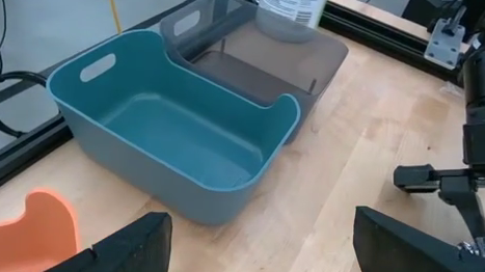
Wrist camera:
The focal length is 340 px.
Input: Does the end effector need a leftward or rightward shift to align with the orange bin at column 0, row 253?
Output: Left.
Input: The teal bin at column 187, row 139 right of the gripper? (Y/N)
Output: N.
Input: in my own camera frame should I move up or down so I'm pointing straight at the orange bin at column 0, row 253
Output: Down.
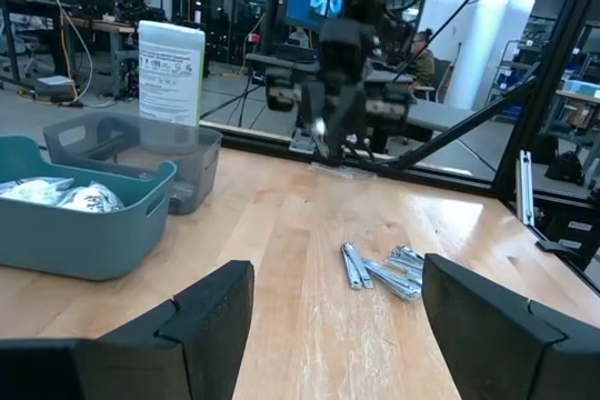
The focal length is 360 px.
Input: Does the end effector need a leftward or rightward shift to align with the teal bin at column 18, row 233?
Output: Left.
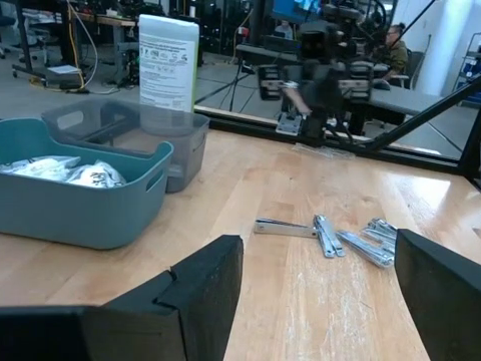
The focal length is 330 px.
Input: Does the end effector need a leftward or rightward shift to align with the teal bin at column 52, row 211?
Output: Left.
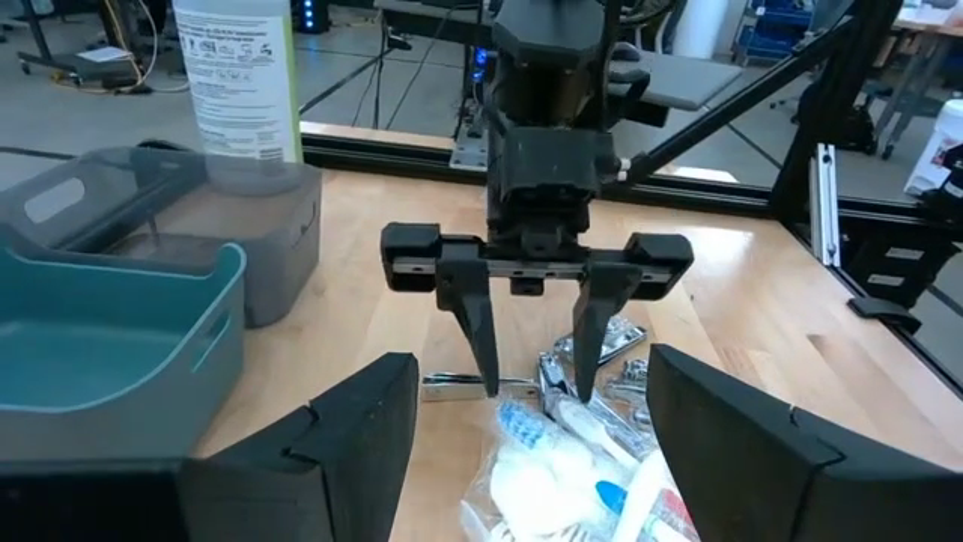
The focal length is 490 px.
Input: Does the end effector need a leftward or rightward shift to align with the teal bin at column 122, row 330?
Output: Left.
